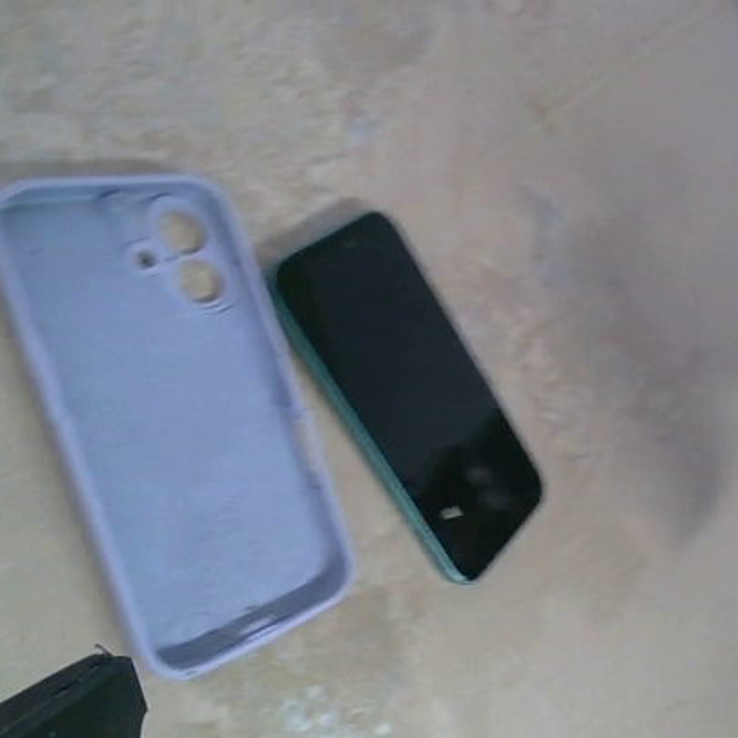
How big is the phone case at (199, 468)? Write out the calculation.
Physical size ~ 15.2 cm
Edges: (91, 177), (263, 641)
Size in the image = sqrt((263 - 91)**2 + (641 - 177)**2) = 495 px
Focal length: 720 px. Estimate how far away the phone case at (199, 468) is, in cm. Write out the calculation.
Distance = focal length * physical size / size in the image = 720 * 15.2 / 495 = 22.1 cm
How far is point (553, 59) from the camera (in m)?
0.411
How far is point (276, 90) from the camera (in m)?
0.278
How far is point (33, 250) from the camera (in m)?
0.206
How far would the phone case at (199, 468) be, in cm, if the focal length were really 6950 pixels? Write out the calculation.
Distance = focal length * physical size / size in the image = 6950 * 15.2 / 495 = 213.4 cm
